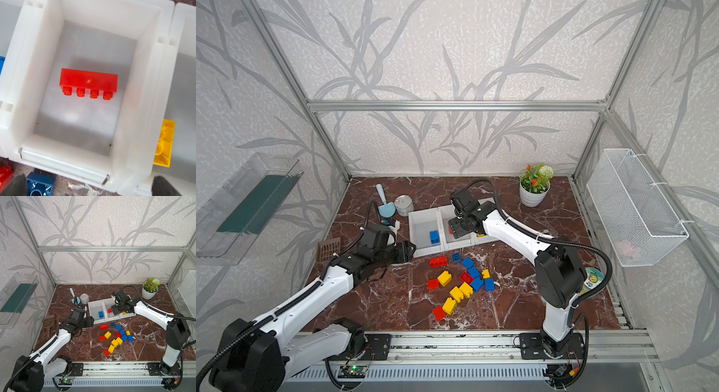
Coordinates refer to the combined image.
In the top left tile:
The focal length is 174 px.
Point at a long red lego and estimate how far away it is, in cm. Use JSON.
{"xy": [89, 81], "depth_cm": 19.2}
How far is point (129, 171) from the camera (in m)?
0.143
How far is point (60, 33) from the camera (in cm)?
22.7
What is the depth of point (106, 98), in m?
0.203
